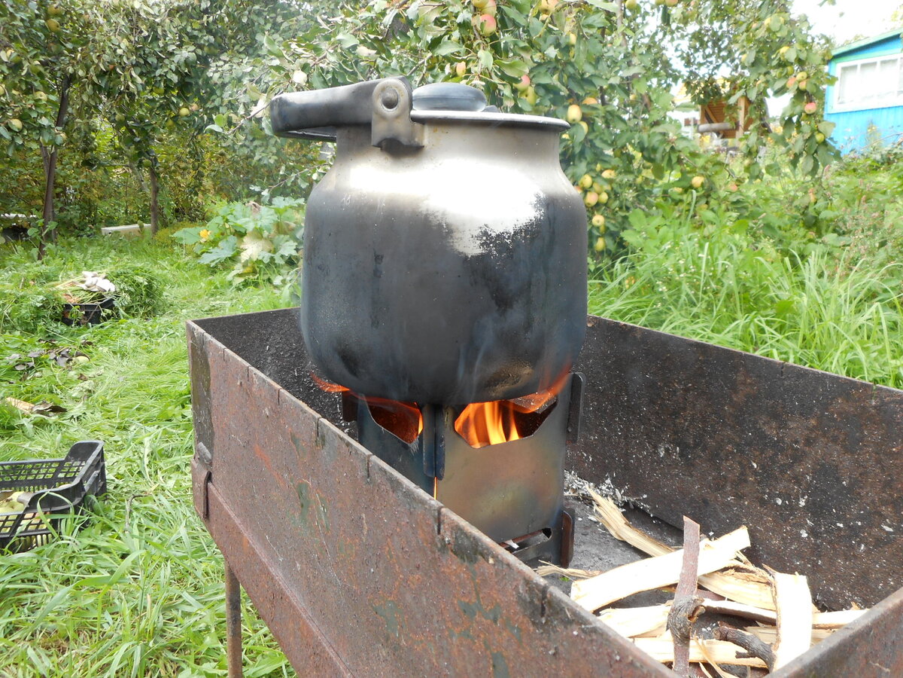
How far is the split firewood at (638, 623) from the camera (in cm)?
53.1
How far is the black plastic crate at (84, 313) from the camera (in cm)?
207.0
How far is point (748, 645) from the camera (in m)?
0.48
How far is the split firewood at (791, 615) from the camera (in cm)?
53.4
